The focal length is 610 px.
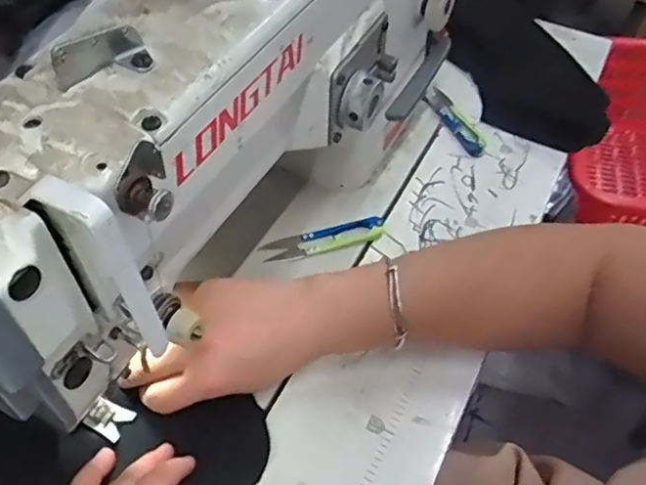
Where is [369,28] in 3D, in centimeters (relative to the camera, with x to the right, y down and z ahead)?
(3.1, -13.9, 39.7)

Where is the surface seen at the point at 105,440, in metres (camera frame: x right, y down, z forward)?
(-0.140, 0.128, 0.391)

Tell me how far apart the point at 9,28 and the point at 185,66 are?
1243 mm

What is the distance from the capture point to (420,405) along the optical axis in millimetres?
423

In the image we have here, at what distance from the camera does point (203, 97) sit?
0.886ft

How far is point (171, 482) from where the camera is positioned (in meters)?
0.344

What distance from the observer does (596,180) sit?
3.050 ft

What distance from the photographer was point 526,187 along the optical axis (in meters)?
0.538

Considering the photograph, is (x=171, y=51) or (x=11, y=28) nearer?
(x=171, y=51)

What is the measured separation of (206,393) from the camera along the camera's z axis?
0.373m

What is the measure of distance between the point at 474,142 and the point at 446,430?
27.5 cm

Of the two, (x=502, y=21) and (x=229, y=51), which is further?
(x=502, y=21)

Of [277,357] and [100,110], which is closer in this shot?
[100,110]

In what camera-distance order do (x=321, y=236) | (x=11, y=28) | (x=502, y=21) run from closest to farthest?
(x=321, y=236) < (x=502, y=21) < (x=11, y=28)

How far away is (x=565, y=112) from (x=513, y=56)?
8.3cm

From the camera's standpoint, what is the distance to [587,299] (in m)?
0.355

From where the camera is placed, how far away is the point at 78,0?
4.605 ft

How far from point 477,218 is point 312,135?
190mm

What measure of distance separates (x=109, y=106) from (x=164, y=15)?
6.7 cm

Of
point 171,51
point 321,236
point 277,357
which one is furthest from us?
point 321,236

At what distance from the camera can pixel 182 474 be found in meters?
0.361

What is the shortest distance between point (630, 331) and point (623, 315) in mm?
10

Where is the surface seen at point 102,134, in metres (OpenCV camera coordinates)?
(-0.089, -0.044, 0.245)
